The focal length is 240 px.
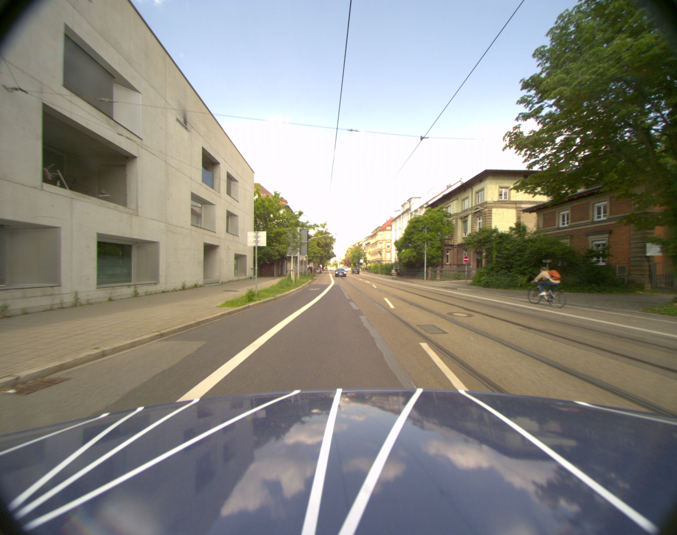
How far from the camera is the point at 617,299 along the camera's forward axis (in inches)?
516

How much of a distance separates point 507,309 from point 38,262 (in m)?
16.4

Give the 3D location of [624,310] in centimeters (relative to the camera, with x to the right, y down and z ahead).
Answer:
(1229, 174, 1028)

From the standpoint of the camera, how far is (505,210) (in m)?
28.4

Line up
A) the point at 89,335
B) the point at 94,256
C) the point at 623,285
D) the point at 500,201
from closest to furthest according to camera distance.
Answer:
the point at 89,335, the point at 94,256, the point at 623,285, the point at 500,201

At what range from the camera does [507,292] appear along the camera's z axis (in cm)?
1728

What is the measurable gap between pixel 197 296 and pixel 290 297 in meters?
4.78

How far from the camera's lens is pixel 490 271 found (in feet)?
65.9

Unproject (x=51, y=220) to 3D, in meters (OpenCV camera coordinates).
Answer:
(-9.19, -1.58, 7.57)

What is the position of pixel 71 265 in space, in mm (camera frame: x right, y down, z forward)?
(-9225, -165, 8166)

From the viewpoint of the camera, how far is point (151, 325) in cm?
669

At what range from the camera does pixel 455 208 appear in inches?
1396

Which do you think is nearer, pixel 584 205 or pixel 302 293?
pixel 302 293

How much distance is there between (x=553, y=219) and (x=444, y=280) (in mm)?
11387

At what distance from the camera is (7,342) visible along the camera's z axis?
5032mm

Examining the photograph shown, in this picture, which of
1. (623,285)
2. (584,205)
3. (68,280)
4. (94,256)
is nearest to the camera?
(68,280)

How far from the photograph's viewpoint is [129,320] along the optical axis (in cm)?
711

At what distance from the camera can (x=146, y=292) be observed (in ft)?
37.6

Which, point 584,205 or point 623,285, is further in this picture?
point 584,205

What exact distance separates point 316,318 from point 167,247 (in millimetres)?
10304

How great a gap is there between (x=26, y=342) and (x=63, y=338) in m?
0.51

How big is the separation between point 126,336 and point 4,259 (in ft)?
16.4

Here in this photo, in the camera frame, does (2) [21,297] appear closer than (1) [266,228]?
Yes
